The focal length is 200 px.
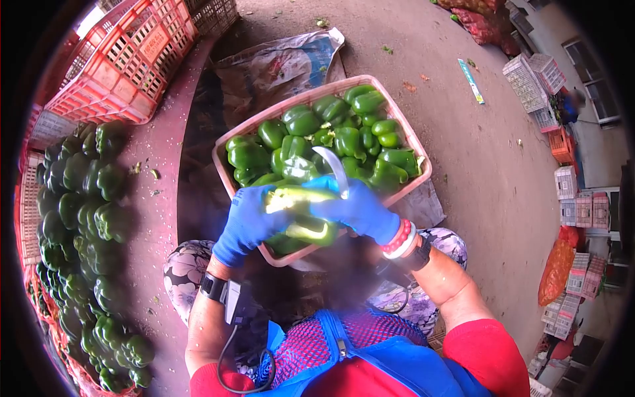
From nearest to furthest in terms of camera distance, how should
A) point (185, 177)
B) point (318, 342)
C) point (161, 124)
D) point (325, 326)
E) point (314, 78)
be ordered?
point (318, 342)
point (325, 326)
point (161, 124)
point (185, 177)
point (314, 78)

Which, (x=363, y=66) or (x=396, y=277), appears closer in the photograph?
(x=396, y=277)

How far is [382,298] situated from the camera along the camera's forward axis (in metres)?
0.39

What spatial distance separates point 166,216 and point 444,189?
41.64 inches

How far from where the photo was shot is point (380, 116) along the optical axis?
54.8 centimetres

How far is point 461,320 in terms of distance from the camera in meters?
0.21

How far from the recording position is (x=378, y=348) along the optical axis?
7.57 inches

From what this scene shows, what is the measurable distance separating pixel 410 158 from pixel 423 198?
380 millimetres

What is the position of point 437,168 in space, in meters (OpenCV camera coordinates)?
(0.536, -0.205, 0.841)

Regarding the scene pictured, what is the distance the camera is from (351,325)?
0.26 metres

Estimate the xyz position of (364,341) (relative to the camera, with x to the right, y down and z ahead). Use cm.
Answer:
(5.0, 16.0, 21.2)

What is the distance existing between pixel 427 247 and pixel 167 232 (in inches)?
20.21

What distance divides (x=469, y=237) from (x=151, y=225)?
50.76 inches

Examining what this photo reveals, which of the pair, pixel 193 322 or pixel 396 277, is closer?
pixel 193 322

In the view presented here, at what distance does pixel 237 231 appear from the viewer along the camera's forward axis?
0.880 feet

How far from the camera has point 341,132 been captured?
1.584 feet

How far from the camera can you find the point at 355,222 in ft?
0.94

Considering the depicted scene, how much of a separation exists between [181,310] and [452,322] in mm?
452

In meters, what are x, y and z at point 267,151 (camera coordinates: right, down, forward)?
(-0.140, -0.149, 0.474)

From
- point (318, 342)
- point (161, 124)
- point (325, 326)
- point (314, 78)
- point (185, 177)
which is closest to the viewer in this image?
point (318, 342)

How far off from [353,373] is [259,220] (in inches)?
8.99

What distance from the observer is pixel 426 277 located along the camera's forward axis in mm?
297
